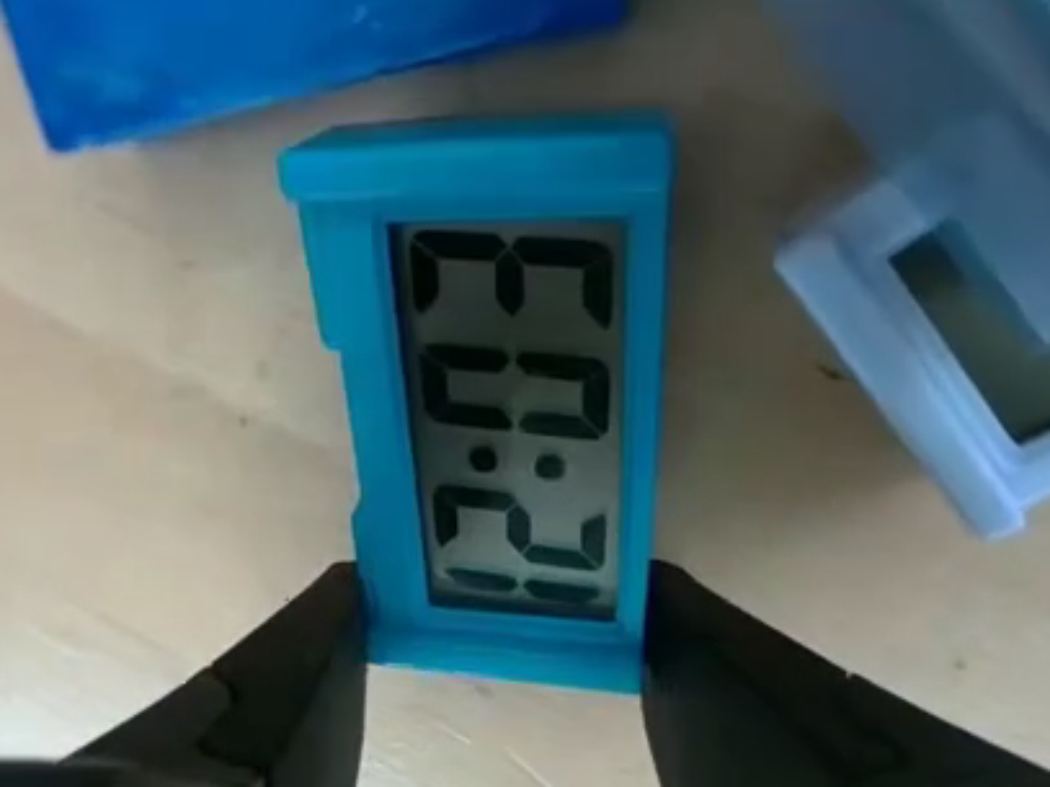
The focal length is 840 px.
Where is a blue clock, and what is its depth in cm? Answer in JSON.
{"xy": [504, 398], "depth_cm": 8.5}
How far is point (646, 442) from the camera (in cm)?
8.1
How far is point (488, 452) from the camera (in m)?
0.088
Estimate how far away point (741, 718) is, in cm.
7.4
